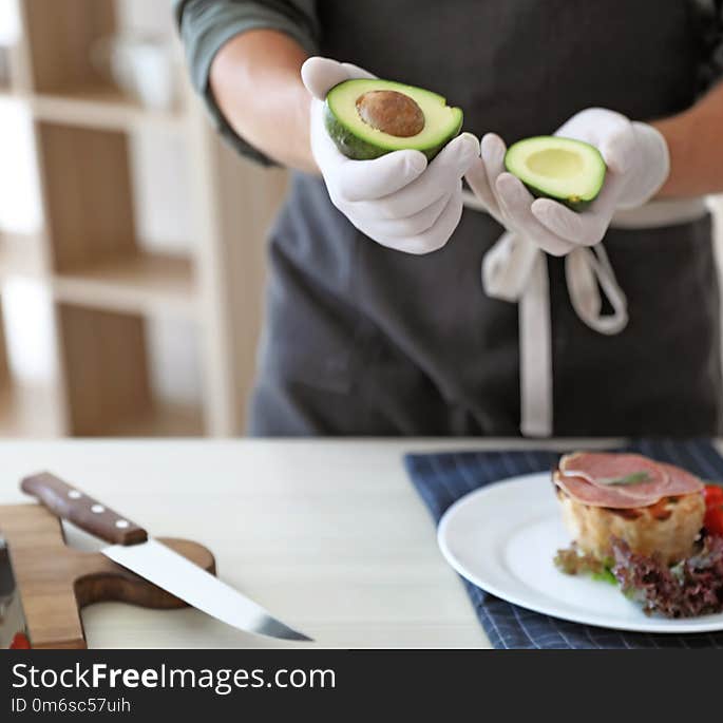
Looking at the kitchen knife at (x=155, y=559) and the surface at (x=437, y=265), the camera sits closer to the kitchen knife at (x=155, y=559).
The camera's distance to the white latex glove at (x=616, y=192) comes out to 5 feet.
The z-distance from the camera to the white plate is 5 feet.
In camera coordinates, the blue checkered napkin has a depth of 5 feet.
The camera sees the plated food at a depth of 5 feet.
